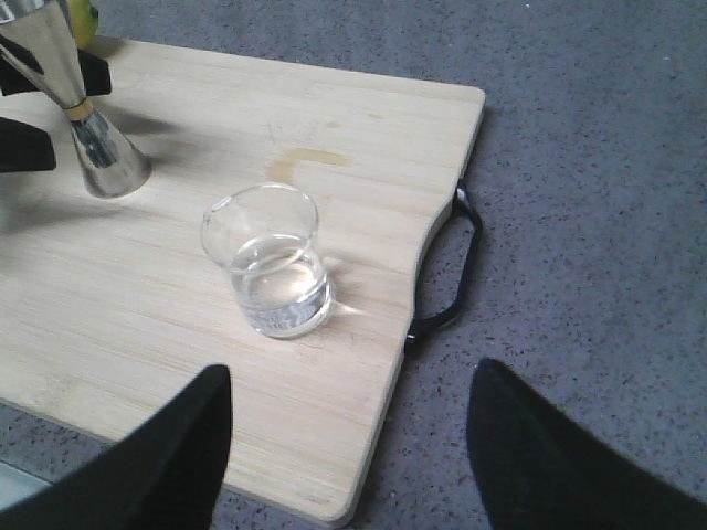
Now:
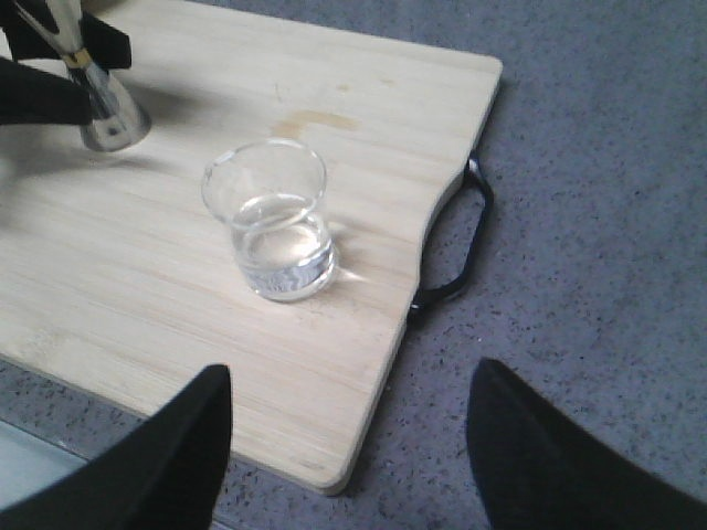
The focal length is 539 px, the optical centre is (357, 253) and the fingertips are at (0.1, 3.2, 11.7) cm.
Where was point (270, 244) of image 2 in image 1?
[269, 284]
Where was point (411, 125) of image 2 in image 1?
[400, 158]
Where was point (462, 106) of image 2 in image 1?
[448, 137]
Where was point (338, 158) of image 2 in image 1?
[331, 194]
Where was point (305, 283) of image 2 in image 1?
[303, 319]
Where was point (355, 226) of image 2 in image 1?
[349, 260]
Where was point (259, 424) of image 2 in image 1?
[265, 461]
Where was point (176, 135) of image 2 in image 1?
[175, 179]
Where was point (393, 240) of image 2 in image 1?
[387, 272]
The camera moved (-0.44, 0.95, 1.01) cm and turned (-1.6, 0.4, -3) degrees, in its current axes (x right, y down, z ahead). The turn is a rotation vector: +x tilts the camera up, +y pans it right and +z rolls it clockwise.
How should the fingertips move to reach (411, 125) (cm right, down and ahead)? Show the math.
In image 1: (400, 158)
Lens distortion: small
With the camera's turn undone = (400, 158) rotated by (1.6, -0.4, 3) degrees = (402, 145)
Shift in y = 145 - 125 = 20 px
Pixels from centre = 145 - 253 = -108 px
Depth = (focal length * move down - pixels from centre * move ahead) / shift = (539 * 0.95 - (-108) * 1.01) / 20 = (512.05 - (-109.08)) / 20 = 621.13 / 20 = 31.1 cm
Right of the camera = (x - centre x) * depth / focal length = (411 - 357) * 31.1 / 539 = 3.1 cm
Down from the camera = (y - centre y) * depth / focal length = (125 - 253) * 31.1 / 539 = -7.4 cm
Offset = (right, down, depth) - fingertips = (3.1, -7.4, 31.1) - (0.1, 3.2, 11.7) = (3.0, -10.6, 19.4) cm
Would closing now pinch that exact spot? no
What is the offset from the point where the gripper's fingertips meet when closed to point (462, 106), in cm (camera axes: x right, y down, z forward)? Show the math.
In image 1: (448, 137)
Lens distortion: small
With the camera's turn undone = (448, 137) rotated by (1.6, -0.4, 3) degrees = (451, 126)
Shift in y = 126 - 106 = 20 px
Pixels from centre = 126 - 253 = -127 px
Depth = (focal length * move down - pixels from centre * move ahead) / shift = (539 * 0.95 - (-127) * 1.01) / 20 = (512.05 - (-128.27)) / 20 = 640.32 / 20 = 32.0 cm
Right of the camera = (x - centre x) * depth / focal length = (462 - 357) * 32.0 / 539 = 6.2 cm
Down from the camera = (y - centre y) * depth / focal length = (106 - 253) * 32.0 / 539 = -8.7 cm
Offset = (right, down, depth) - fingertips = (6.2, -8.7, 32.0) - (0.1, 3.2, 11.7) = (6.1, -11.9, 20.3) cm
Would closing now pinch that exact spot? no
